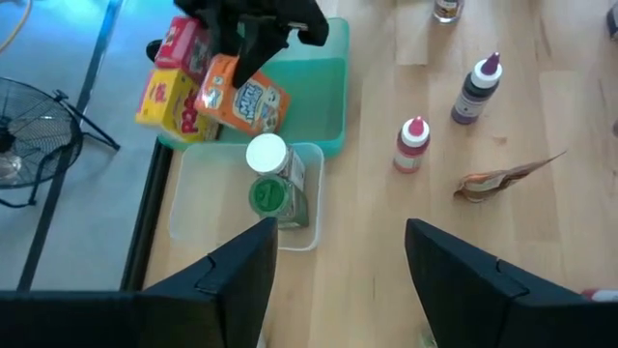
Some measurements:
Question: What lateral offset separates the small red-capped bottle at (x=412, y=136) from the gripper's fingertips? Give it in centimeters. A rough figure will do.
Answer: right: 9 cm

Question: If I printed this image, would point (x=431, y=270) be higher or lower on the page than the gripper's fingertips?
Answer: lower

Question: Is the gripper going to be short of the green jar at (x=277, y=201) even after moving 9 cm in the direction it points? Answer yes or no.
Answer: yes

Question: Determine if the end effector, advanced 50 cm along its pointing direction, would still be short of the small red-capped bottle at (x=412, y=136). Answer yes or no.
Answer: no

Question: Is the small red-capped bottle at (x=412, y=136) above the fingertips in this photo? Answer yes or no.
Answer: yes

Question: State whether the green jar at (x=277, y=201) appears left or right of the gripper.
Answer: left

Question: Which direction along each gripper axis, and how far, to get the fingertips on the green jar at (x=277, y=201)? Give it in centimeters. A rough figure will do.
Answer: left: 5 cm, down: 8 cm, forward: 19 cm

